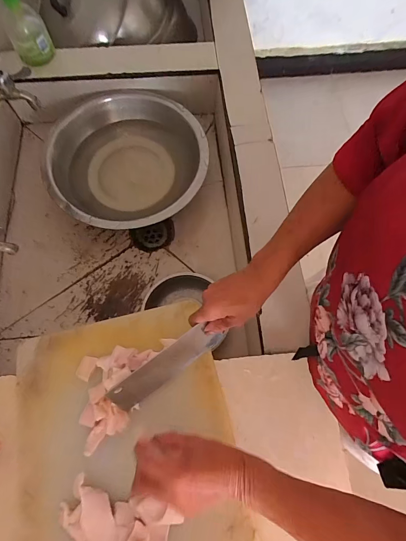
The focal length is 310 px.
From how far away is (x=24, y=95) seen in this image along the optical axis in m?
0.612

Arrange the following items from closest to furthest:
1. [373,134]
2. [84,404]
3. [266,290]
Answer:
[373,134] < [266,290] < [84,404]

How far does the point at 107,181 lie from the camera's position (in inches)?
30.76

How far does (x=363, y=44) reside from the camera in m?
1.649

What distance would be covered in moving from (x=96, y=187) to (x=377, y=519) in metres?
0.782

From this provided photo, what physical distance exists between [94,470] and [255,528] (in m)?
0.231

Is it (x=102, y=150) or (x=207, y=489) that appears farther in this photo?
(x=102, y=150)

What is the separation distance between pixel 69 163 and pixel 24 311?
0.361 meters

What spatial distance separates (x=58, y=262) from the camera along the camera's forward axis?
2.403ft

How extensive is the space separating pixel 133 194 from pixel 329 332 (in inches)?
24.01

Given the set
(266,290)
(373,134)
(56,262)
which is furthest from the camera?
(56,262)

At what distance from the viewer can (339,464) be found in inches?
18.11

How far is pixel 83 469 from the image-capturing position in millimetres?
430

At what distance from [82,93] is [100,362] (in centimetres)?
70.7

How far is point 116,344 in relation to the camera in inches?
19.77

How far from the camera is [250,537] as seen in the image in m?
0.408

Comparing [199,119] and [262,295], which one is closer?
[262,295]

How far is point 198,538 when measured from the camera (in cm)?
40.6

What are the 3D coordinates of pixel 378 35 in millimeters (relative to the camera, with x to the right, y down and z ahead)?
(915, -1223, 1603)

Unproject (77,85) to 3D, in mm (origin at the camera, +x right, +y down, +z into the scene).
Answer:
(-320, -472, 788)

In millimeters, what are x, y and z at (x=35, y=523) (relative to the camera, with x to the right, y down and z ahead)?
(-225, 340, 414)

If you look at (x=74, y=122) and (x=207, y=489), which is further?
(x=74, y=122)

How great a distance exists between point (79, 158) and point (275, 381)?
680 mm
